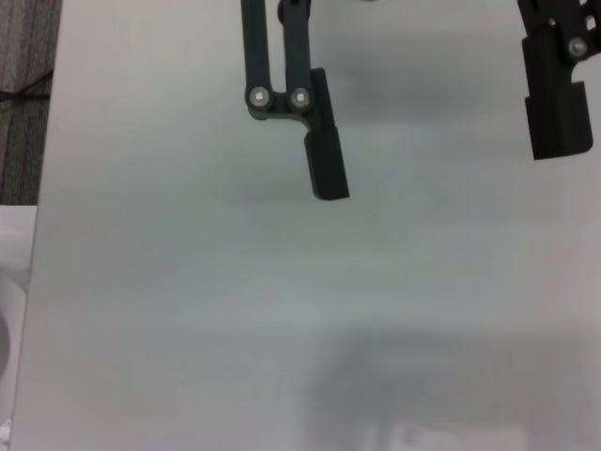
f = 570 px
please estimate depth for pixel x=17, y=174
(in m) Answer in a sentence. The distance from the camera to pixel x=17, y=174 is 1.086 metres.
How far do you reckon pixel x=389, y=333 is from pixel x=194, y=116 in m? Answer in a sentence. Going straight from pixel x=389, y=333 to pixel x=194, y=116 covers 0.118 metres.
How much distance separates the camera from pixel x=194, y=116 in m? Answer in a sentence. Relative to the camera, pixel x=194, y=116 sits at a depth of 0.237 metres.
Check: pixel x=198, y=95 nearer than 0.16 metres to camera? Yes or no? no
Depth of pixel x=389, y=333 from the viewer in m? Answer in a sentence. From where the picture was taken, pixel x=389, y=333 is about 0.211 metres away.
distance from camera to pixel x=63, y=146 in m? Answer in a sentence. The camera sees pixel x=63, y=146 at a depth of 0.238 metres.
